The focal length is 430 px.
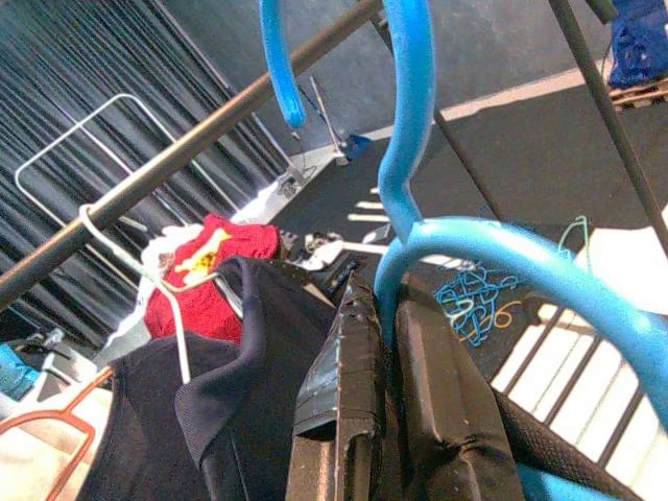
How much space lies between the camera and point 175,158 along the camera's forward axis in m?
0.364

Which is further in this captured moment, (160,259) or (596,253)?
(160,259)

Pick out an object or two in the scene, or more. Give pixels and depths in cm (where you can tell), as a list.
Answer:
- navy shirt [209, 398]: 27.8 cm
- red garment [208, 268]
- blue plastic hanger [407, 125]
- dark clothes rail [209, 136]: 36.1 cm

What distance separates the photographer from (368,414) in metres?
0.060

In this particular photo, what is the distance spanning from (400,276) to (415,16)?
44mm

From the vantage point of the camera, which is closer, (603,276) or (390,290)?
(390,290)

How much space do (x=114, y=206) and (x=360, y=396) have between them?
0.349m

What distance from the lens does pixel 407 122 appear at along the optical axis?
70mm

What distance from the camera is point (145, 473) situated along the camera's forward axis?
0.324m

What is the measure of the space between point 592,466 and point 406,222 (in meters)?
0.051

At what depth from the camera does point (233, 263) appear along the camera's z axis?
0.435 metres

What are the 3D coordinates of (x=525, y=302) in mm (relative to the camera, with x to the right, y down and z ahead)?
(458, 129, 1039)

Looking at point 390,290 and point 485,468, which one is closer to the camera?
point 485,468

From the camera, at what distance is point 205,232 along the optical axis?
152.1 cm

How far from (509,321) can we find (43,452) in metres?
0.969

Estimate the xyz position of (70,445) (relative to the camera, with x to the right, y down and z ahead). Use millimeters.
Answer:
(-214, 156, 335)

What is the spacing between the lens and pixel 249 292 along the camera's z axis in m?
0.384

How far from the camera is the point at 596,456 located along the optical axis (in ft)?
2.378
